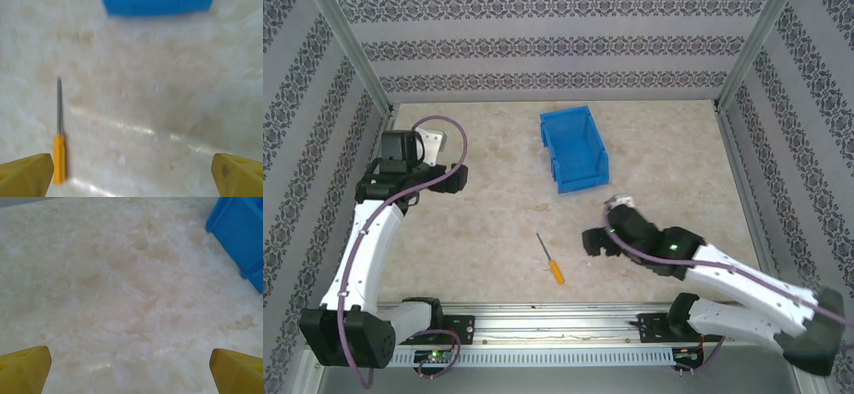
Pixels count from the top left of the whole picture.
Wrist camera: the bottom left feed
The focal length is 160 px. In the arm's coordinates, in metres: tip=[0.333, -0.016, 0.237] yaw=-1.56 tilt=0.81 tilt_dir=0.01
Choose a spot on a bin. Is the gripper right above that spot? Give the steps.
Bin: pixel (240, 230)
Spot straight below the gripper: (130, 356)
Error right in the picture: about 0.214 m
Error up in the picture: about 0.230 m
Picture right, in the arm's axes = (cos(yaw), sin(yaw)) = (cos(-1.56), sin(-1.56)) = (0.011, -1.000)
Picture up, in the arm's axes = (-sin(yaw), cos(yaw)) = (1.000, 0.011)
Move = error right * picture right + error up * picture up = 0.214 * (0.011, -1.000) + 0.230 * (1.000, 0.011) = (0.232, -0.211) m
Target = tip + move = (0.333, -0.016) + (0.232, -0.211) = (0.565, -0.227) m
Length of the move = sqrt(0.232^2 + (-0.211)^2) = 0.314 m
Lined up (within 0.02 m)? 0.314 >= 0.02, so no
